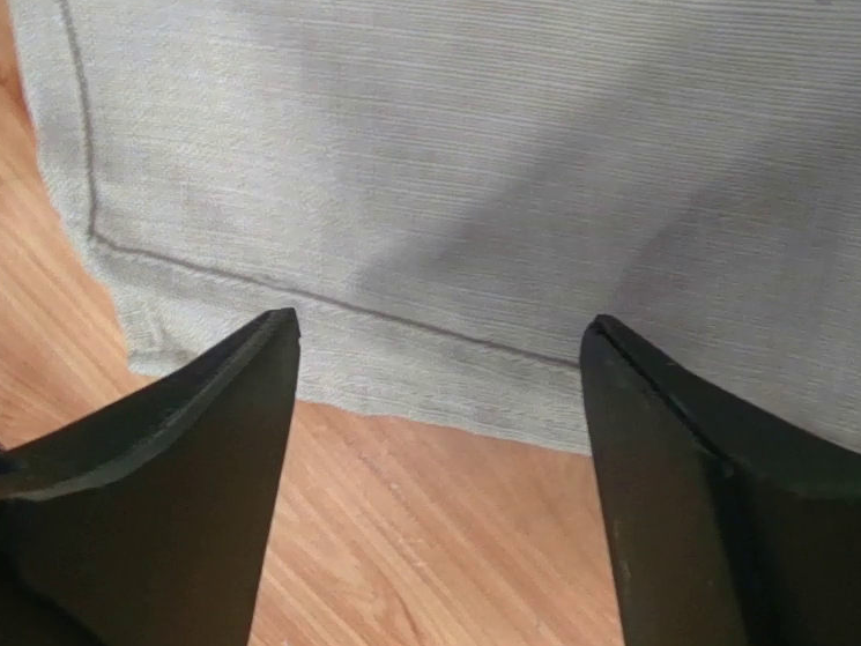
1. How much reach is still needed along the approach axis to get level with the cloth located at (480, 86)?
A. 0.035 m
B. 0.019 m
A. 0.035 m
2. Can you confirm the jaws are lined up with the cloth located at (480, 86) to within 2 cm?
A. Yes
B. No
B. No
